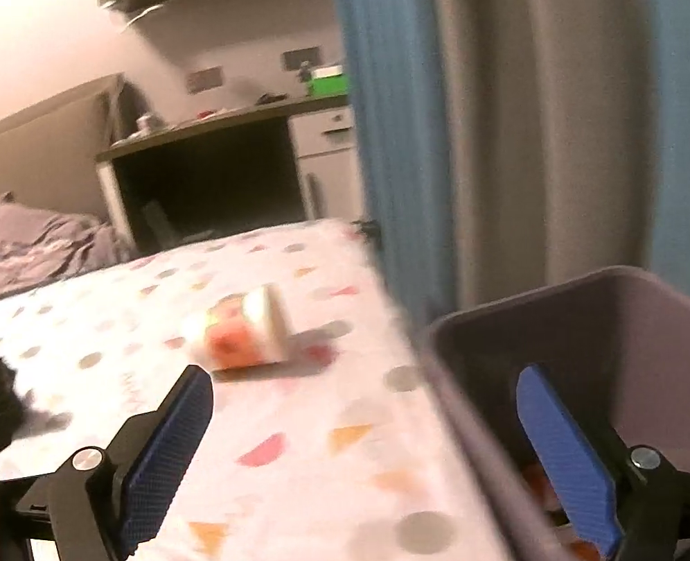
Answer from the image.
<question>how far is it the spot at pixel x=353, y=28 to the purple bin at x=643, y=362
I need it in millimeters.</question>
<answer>1079 millimetres.</answer>
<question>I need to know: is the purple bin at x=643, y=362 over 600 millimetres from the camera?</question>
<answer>No.</answer>
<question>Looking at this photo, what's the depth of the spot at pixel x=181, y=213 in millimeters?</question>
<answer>1702 millimetres.</answer>
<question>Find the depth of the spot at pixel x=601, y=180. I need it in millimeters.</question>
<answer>343 millimetres.</answer>
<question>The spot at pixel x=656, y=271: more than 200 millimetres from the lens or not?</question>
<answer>Yes.</answer>
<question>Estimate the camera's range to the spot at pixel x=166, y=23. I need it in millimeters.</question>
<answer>1589 millimetres.</answer>
